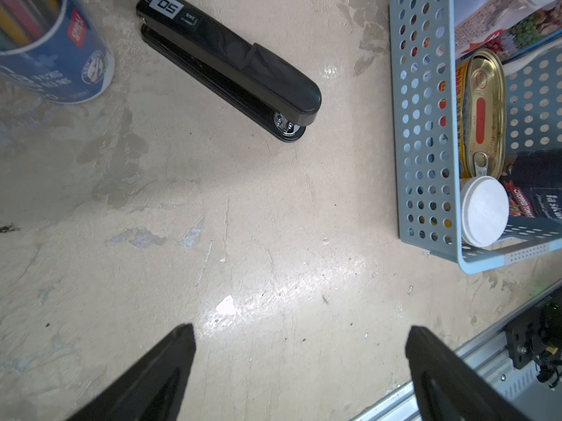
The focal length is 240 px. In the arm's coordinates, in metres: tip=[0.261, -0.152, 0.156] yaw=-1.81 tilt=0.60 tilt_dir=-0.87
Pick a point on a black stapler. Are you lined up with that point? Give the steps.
Black stapler: pixel (247, 75)
Where the gripper would land if lowered straight down: (249, 261)
Offset right in the image ≈ -0.009 m
Offset up in the image ≈ 0.140 m
Image right, in the arm's axes = (cos(yaw), sin(yaw)) = (cos(-1.81), sin(-1.81)) = (-0.237, -0.972)
Image up, in the arm's axes = (-sin(yaw), cos(yaw)) = (0.972, -0.237)
Move = offset right × image right + offset up × image up = -0.009 × (-0.237, -0.972) + 0.140 × (0.972, -0.237) = (0.138, -0.024) m
Goal = tip + move = (0.261, -0.152) + (0.138, -0.024) = (0.399, -0.176) m
Distance to move = √(0.138² + (-0.024)²) = 0.140 m
Lined up (within 0.02 m)? 0.140 ≥ 0.02, so no
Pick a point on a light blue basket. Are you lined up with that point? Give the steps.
Light blue basket: pixel (542, 89)
Where the gripper would land if lowered straight down: (249, 261)
Offset right in the image ≈ 0.367 m
Offset up in the image ≈ 0.190 m
Image right, in the arm's axes = (cos(yaw), sin(yaw)) = (cos(-1.81), sin(-1.81)) = (-0.237, -0.972)
Image up, in the arm's axes = (-sin(yaw), cos(yaw)) = (0.972, -0.237)
Move = offset right × image right + offset up × image up = 0.367 × (-0.237, -0.972) + 0.190 × (0.972, -0.237) = (0.098, -0.402) m
Goal = tip + move = (0.261, -0.152) + (0.098, -0.402) = (0.359, -0.554) m
Distance to move = √(0.098² + (-0.402)²) = 0.414 m
Lined up (within 0.02 m)? 0.414 ≥ 0.02, so no
